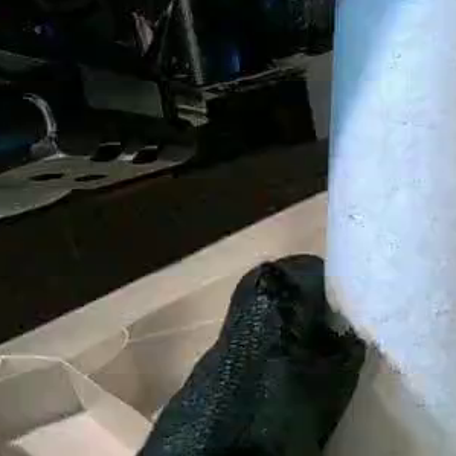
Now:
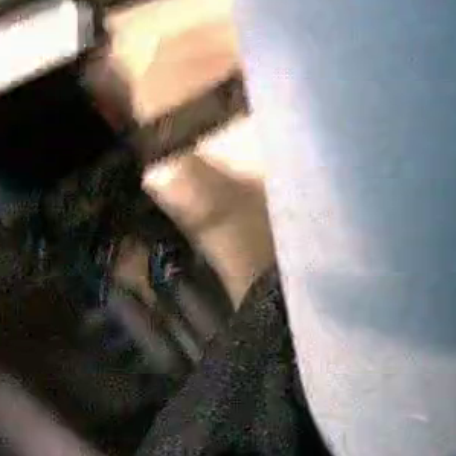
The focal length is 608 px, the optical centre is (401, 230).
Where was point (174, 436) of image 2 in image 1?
on the gripper
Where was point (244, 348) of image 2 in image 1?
on the gripper
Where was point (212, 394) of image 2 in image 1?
on the gripper
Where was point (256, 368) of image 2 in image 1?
on the gripper
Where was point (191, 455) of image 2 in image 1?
on the gripper
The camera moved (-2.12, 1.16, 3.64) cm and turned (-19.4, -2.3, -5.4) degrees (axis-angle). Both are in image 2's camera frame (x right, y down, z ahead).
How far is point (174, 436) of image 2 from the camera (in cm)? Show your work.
Match in image 1: it moves with the camera, so can't triangulate
Estimated depth: about 6.9 cm
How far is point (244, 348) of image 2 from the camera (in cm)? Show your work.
Match in image 1: it moves with the camera, so can't triangulate
Estimated depth: about 8.2 cm
